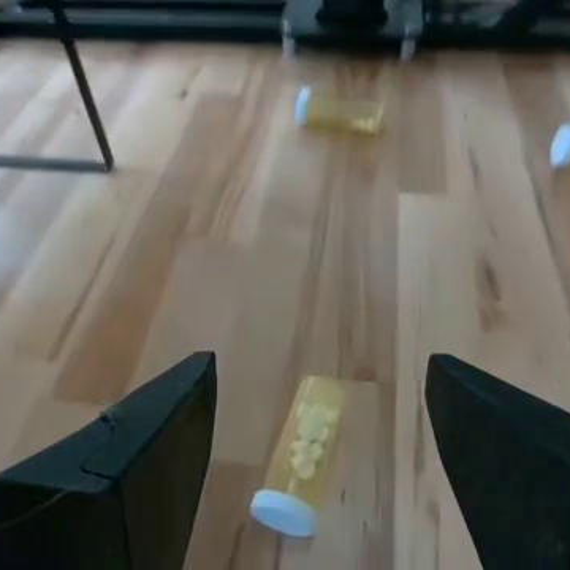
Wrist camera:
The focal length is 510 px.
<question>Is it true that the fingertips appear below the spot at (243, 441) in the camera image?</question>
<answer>no</answer>
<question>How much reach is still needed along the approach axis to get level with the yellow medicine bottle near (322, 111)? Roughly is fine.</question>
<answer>32 centimetres</answer>
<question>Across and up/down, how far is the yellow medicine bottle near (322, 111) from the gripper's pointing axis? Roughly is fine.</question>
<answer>2 centimetres to the right / 5 centimetres up</answer>
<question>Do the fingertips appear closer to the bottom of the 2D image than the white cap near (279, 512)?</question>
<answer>no</answer>
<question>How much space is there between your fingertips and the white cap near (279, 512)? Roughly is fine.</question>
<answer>11 centimetres</answer>
